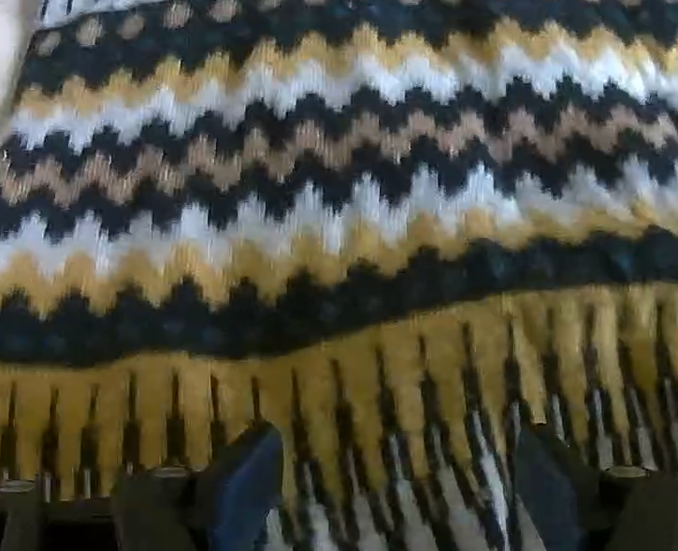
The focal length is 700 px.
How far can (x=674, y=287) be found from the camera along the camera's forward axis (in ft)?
0.597

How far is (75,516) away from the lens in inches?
3.53

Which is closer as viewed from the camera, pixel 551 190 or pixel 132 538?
pixel 132 538

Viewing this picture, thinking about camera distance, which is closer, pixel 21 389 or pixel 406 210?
pixel 21 389

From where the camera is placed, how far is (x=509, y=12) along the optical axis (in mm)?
232

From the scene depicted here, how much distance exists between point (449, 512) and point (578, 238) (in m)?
0.086

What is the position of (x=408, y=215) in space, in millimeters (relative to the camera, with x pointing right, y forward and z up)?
(20, 200, 17)

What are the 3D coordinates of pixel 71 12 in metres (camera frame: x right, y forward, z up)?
(-0.105, 0.244, 0.101)

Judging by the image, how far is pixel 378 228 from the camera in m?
0.198

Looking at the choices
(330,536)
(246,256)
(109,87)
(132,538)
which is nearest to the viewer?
(132,538)

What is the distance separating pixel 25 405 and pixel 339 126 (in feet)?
0.405

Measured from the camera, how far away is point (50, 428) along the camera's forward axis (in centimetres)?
16.8

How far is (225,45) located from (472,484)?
16.5 centimetres

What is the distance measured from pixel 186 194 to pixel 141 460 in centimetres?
8.2

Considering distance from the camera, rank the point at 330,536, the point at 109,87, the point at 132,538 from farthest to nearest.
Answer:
the point at 109,87
the point at 330,536
the point at 132,538

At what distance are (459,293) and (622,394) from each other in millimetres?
52

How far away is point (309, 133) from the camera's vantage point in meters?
0.213

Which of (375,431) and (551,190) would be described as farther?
(551,190)

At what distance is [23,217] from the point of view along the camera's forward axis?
0.647 feet

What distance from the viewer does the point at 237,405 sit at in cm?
17.5

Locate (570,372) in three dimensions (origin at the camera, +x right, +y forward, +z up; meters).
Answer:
(0.061, 0.176, -0.026)

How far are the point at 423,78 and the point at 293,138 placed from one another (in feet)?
0.159

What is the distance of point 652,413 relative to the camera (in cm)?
17.0
